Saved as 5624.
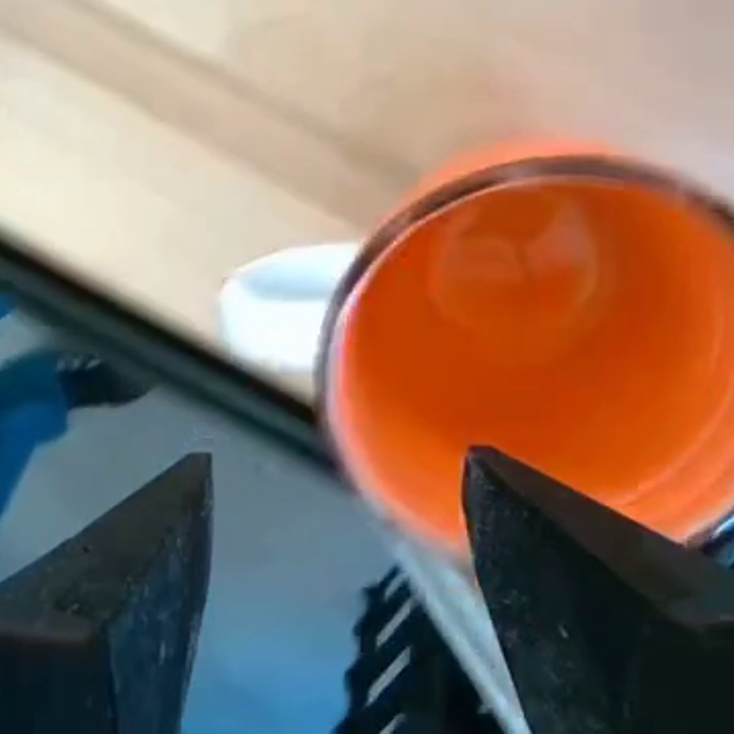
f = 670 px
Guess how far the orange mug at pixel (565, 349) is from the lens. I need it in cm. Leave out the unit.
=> 20.6
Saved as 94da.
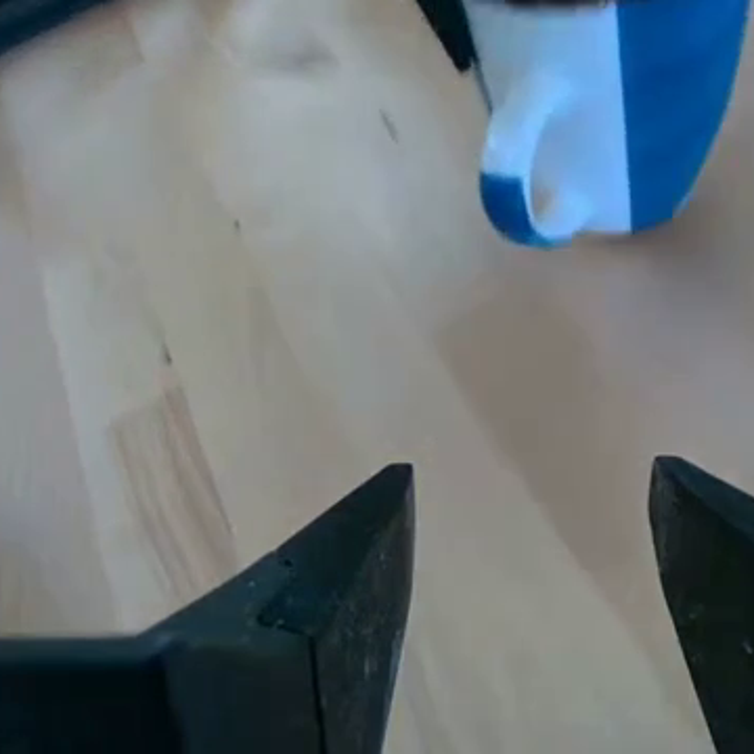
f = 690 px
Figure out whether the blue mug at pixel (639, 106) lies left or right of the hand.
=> right
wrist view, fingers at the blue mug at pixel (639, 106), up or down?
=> up
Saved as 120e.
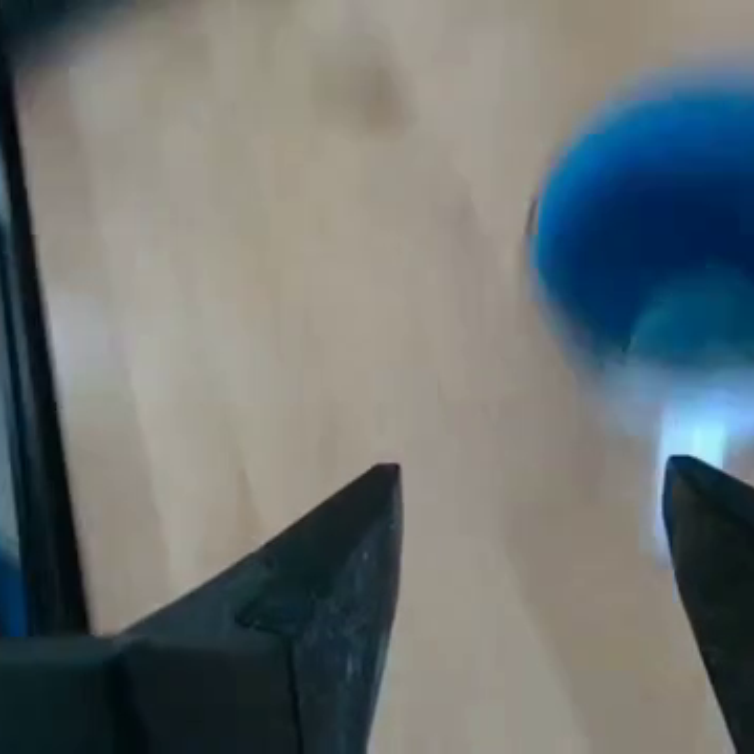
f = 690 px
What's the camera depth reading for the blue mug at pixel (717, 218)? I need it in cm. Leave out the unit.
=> 20.2
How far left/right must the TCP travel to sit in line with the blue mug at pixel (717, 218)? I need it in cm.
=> right by 6.2
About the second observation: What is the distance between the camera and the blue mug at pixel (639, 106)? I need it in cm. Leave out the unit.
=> 19.6
